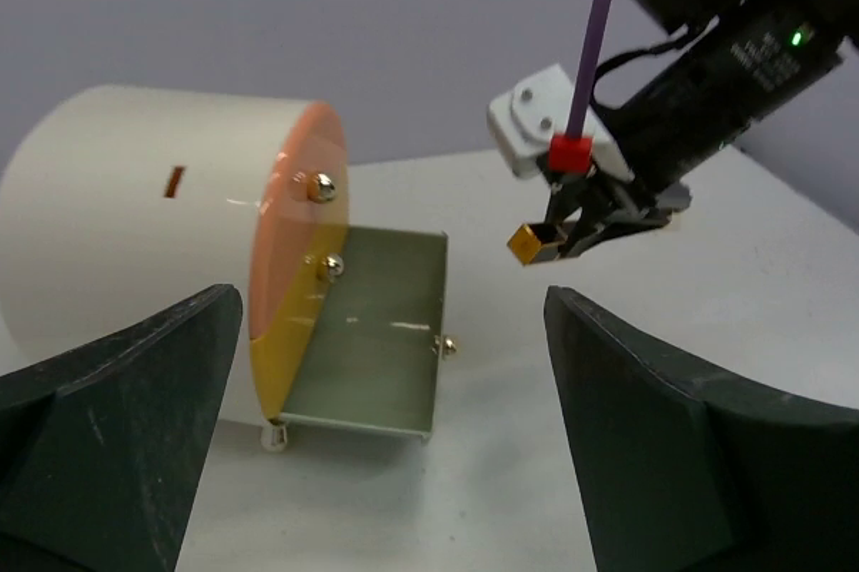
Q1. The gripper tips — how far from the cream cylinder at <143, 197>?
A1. About 229 mm.

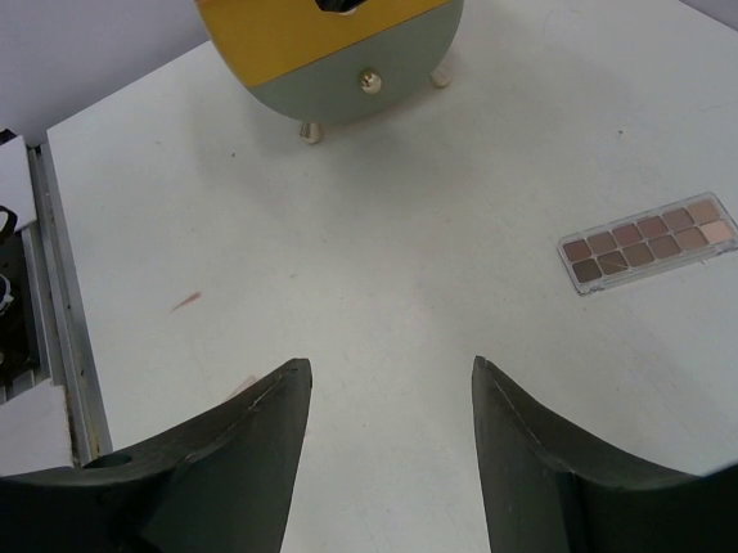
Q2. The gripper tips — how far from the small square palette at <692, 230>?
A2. About 347 mm.

